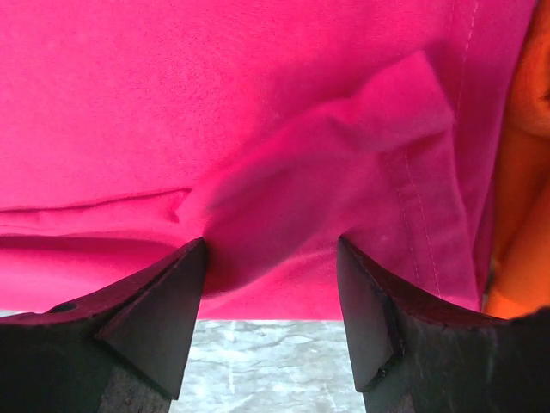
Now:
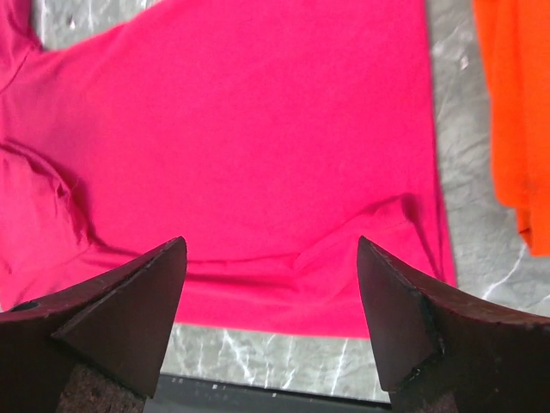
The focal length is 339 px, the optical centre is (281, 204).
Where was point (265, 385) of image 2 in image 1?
out of view
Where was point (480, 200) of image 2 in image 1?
hidden
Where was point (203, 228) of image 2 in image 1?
hidden
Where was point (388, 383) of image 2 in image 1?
on the gripper
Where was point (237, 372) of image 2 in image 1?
out of view
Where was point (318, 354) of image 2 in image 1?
out of view
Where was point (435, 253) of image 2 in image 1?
hidden
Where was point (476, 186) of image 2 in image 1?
hidden
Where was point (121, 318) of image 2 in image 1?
on the gripper
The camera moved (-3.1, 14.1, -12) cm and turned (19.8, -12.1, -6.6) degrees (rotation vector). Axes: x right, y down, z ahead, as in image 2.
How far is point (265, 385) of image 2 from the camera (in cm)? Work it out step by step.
Match in image 1: out of view, so can't triangulate
Depth ≈ 36.6 cm
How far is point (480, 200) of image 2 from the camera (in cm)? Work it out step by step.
Match in image 1: hidden, so can't triangulate
Depth ≈ 23.9 cm
